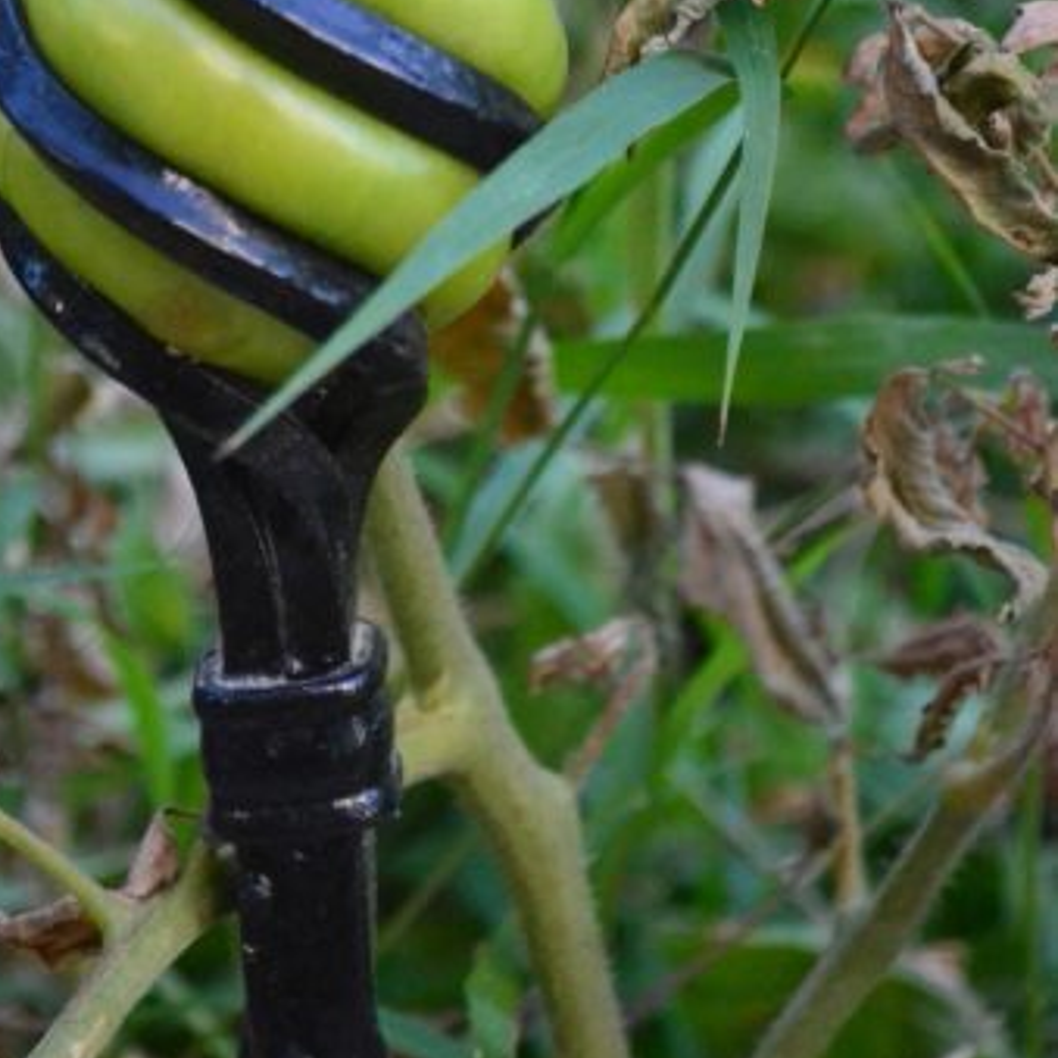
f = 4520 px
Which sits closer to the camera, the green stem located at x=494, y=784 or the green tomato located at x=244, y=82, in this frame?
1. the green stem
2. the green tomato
2. the green tomato
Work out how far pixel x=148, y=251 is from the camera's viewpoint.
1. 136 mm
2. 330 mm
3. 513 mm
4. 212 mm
3. 513 mm
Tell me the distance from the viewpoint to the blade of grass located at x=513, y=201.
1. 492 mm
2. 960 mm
1. 492 mm
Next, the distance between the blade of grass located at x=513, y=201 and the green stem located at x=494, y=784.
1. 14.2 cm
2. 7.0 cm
1. 14.2 cm
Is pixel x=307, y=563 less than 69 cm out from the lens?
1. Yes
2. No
1. Yes
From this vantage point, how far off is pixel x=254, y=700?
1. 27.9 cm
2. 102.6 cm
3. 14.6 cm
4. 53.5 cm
4. 53.5 cm
